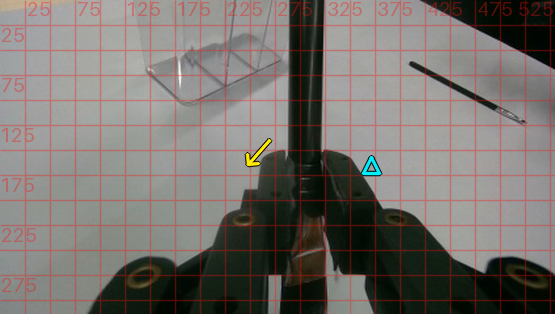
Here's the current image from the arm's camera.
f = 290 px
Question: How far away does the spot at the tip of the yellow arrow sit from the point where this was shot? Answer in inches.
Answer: Its depth is about 8.3 in.

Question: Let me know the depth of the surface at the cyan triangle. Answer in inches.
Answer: 9.3 in from the camera.

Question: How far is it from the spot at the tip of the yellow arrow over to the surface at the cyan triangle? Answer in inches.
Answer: It comes to 4.1 in.

